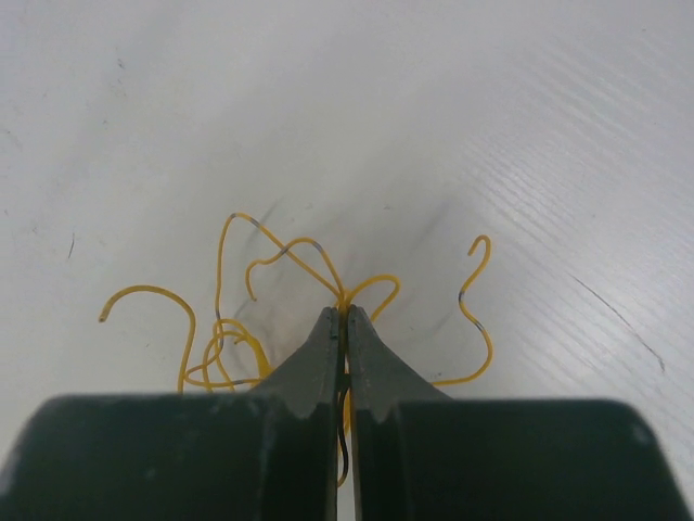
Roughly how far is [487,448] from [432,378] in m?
0.155

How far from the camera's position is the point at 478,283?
172 millimetres

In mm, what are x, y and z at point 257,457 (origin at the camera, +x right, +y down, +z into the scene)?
(-7, 14, 32)

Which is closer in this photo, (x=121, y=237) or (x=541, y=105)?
(x=541, y=105)

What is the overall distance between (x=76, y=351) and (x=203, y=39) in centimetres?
17.2

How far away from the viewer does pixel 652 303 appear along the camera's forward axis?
158mm

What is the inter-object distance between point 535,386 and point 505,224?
0.067m

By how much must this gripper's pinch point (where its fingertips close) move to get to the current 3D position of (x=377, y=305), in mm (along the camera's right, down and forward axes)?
(14, -1, 34)

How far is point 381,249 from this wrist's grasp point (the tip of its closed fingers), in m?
0.043

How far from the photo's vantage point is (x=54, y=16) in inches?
8.36

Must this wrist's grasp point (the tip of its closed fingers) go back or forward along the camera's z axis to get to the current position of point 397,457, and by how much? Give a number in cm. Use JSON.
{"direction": "back", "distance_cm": 11.6}

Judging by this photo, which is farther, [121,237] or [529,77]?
[121,237]

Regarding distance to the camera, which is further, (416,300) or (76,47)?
(76,47)

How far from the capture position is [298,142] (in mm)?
186

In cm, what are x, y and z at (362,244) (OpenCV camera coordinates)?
(0.6, -0.9, 18.3)

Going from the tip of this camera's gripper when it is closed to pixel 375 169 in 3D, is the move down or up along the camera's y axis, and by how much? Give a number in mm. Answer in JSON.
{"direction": "up", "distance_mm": 58}

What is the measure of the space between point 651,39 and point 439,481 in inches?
7.36

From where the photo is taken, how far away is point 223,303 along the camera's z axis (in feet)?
0.659

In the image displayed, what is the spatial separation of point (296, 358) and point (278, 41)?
14.9 centimetres

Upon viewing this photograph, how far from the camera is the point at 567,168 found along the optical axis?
0.161m

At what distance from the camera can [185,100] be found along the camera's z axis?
0.649ft

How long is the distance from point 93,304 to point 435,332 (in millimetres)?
175

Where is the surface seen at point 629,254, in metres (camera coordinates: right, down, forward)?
(0.106, -0.005, 0.159)

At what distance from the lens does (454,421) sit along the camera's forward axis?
0.105 feet

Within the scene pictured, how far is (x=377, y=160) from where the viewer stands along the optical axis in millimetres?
178
